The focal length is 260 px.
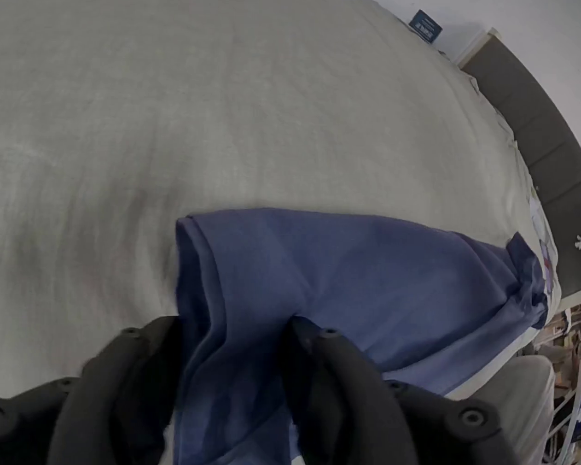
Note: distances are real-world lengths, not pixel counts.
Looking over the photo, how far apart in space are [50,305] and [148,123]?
116 mm

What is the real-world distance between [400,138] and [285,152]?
0.567 feet

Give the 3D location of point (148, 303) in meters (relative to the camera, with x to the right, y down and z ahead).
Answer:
(-0.063, 0.034, 0.104)

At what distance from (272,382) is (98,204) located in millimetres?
123

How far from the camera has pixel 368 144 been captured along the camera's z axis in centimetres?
23.2

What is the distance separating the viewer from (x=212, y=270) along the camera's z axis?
4.49 inches

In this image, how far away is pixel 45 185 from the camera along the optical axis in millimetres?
89

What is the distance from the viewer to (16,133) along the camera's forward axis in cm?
8.2

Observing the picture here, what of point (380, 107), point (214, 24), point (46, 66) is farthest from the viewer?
point (380, 107)

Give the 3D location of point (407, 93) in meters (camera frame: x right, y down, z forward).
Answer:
(0.197, -0.209, 0.355)

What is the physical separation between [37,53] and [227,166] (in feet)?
0.598

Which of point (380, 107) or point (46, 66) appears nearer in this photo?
point (46, 66)

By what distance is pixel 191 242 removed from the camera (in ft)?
0.387

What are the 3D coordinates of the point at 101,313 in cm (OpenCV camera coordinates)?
(-8.1, 3.9, 9.1)

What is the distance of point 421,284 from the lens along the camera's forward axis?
17.7 centimetres

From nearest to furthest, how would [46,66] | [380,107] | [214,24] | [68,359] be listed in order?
1. [68,359]
2. [46,66]
3. [214,24]
4. [380,107]

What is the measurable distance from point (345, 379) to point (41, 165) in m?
0.168

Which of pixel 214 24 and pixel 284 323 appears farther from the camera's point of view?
pixel 214 24

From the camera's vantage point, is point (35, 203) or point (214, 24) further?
point (214, 24)

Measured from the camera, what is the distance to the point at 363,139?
0.231 m

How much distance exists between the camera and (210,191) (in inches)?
5.37

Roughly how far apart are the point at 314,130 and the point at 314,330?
15.2cm

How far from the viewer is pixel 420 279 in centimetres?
17.7
